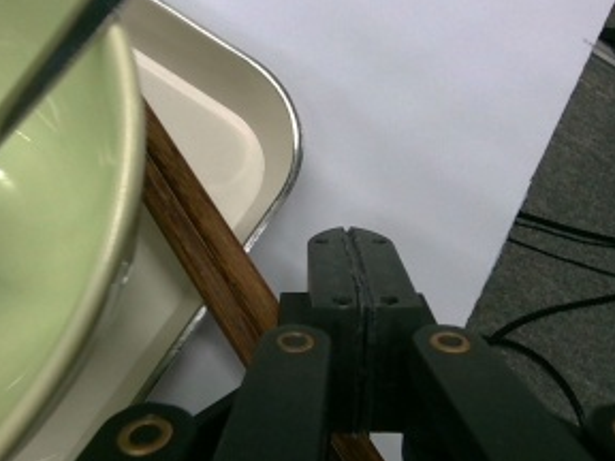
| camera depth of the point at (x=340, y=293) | 0.082 metres. |
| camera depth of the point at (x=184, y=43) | 0.129 metres. |
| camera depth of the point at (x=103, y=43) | 0.066 metres. |
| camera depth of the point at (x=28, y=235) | 0.110 metres. |
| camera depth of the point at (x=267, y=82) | 0.125 metres. |
